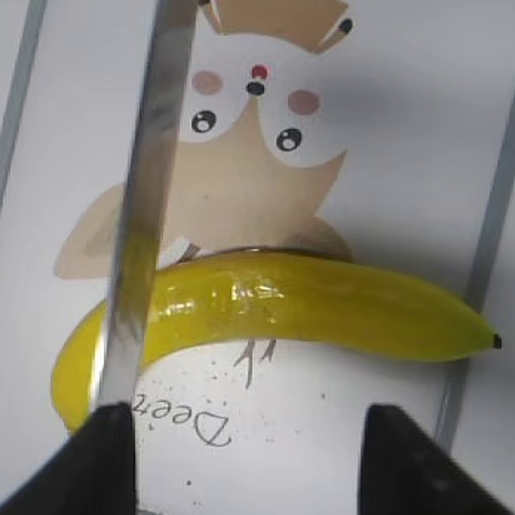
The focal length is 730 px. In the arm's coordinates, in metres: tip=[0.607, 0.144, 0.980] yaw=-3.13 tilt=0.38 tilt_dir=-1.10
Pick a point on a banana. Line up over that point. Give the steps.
Banana: at (236, 294)
Going straight down, the gripper lands at: (312, 331)
Error right in the picture ≈ -0.032 m
Error up in the picture ≈ 0.014 m
Picture right, in the arm's axes = (cos(yaw), sin(yaw)) = (cos(-3.13), sin(-3.13)) = (-1.000, -0.012)
Picture up, in the arm's axes = (-sin(yaw), cos(yaw)) = (0.012, -1.000)
Move = error right × picture right + error up × picture up = -0.032 × (-1.000, -0.012) + 0.014 × (0.012, -1.000) = (0.032, -0.014) m
Target = tip + move = (0.607, 0.144) + (0.032, -0.014) = (0.639, 0.130) m
Length of the move = √(0.032² + (-0.014)²) = 0.035 m
Lined up to begin with (within 0.02 m)? 0.035 ≥ 0.02, so no
